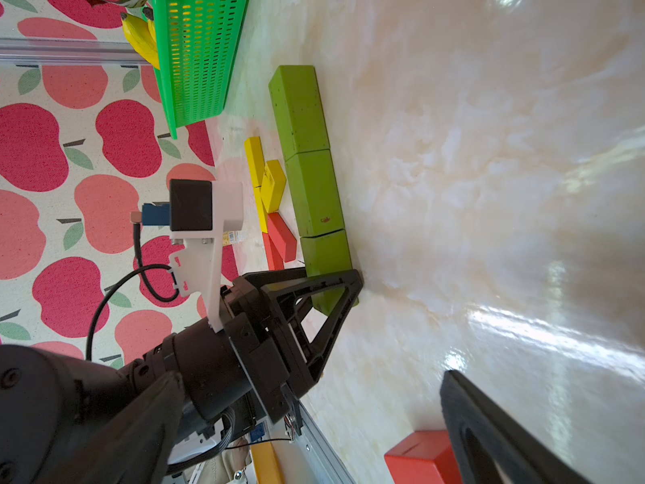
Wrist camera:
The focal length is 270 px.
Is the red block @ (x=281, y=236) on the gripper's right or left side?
I'm going with left.
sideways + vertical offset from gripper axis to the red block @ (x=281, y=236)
Move 3.3 cm left and 5.8 cm down.
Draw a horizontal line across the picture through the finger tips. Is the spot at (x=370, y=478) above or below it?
The spot at (x=370, y=478) appears below the finger tips in the picture.
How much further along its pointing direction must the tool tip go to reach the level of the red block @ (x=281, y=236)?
22.5 cm ahead.
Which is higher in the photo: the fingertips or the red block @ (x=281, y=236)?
The red block @ (x=281, y=236) is higher in the photo.
